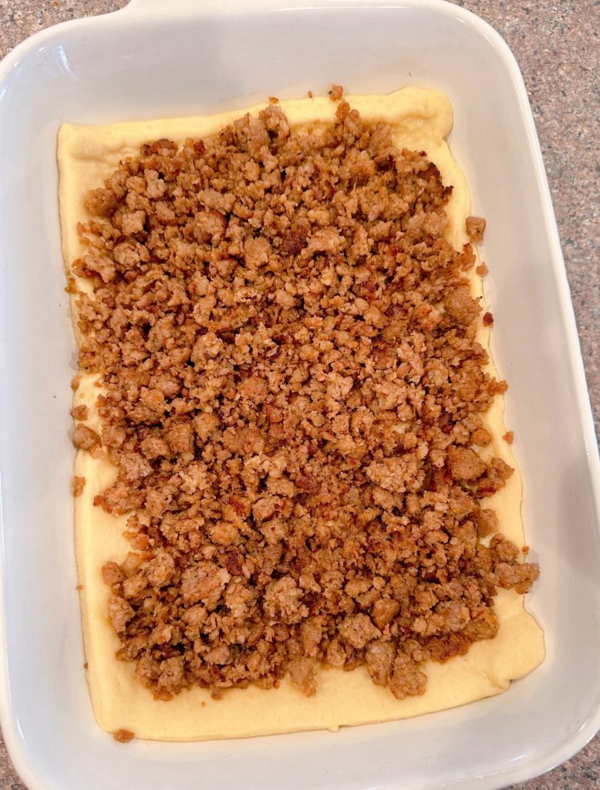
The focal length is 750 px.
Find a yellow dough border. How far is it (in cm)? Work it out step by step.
Location: (110, 543)
Endpoints: (243, 111), (295, 727)
Size in the image = √((295 − 243)² + (727 − 111)²) = 618 px
Actual size ≈ 28.0 cm
Distance from the camera = focal length × actual size ÷ size in the image = 750 × 28.0 ÷ 618 = 34.0 cm
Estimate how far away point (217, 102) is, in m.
0.37
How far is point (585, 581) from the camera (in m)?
0.33
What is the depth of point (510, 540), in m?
0.35
